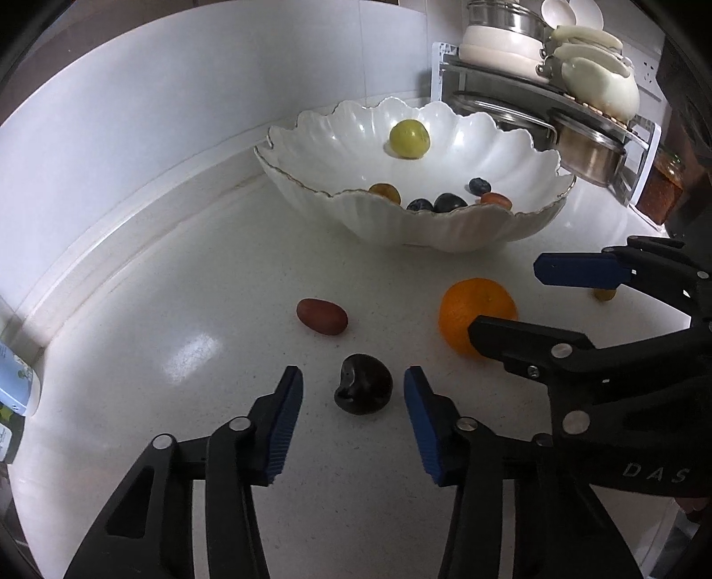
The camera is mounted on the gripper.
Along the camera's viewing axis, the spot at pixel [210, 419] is 0.130 metres out.
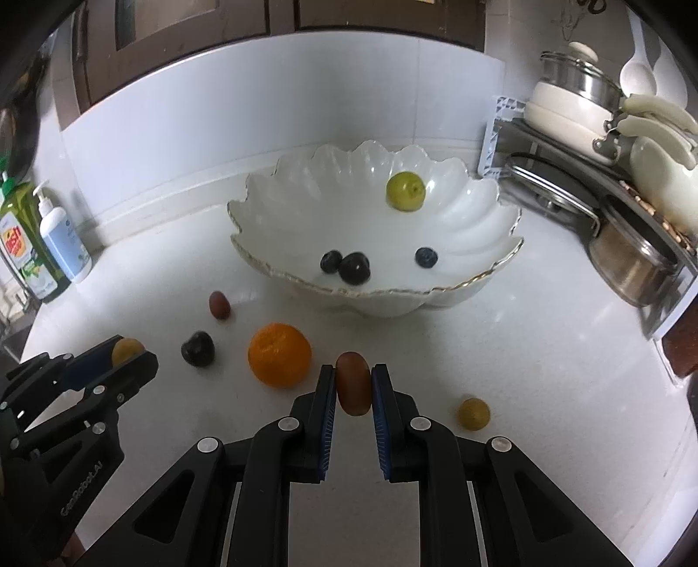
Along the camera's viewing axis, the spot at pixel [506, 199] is 0.376 metres out.
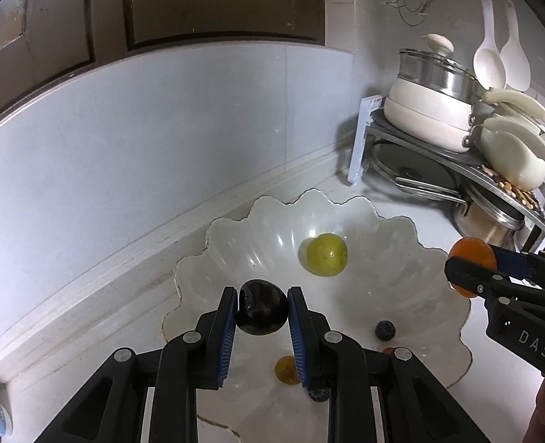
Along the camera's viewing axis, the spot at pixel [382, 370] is 0.060 metres out.
